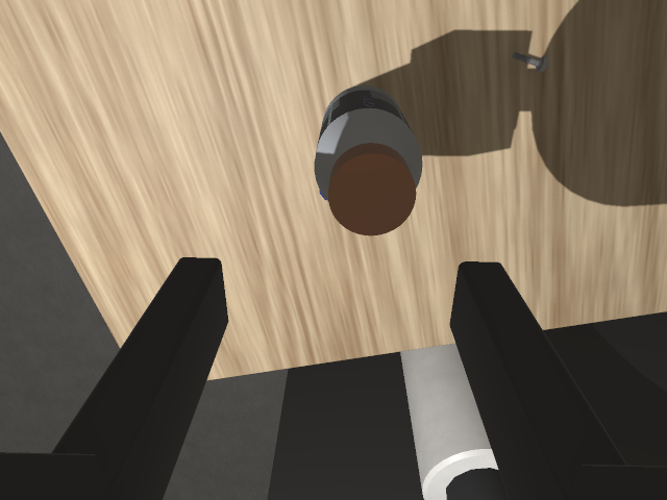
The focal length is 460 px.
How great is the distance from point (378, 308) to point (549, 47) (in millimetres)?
175

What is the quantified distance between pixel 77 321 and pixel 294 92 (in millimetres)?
1171

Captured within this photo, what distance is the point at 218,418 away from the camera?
133.5 cm

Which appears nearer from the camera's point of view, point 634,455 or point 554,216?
point 554,216

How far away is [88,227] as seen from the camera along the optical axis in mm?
277

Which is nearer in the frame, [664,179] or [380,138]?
[380,138]

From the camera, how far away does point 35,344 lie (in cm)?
122.0

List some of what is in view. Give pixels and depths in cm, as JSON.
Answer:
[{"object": "bottle", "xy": [367, 161], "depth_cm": 15.0}, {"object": "bolt", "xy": [534, 61], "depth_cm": 22.3}]

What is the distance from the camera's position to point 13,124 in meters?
0.248

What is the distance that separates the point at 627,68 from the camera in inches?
8.96

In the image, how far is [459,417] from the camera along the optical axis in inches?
14.31

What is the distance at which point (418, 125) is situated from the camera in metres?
0.243

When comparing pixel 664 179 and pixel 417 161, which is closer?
pixel 417 161

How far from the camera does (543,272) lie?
28.3 centimetres

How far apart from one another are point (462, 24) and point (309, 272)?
0.160 m

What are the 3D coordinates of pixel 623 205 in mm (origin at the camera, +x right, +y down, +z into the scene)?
(166, -25, 262)

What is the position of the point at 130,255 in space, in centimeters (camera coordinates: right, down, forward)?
(-12.6, 0.4, 28.5)

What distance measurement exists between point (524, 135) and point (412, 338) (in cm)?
14.6
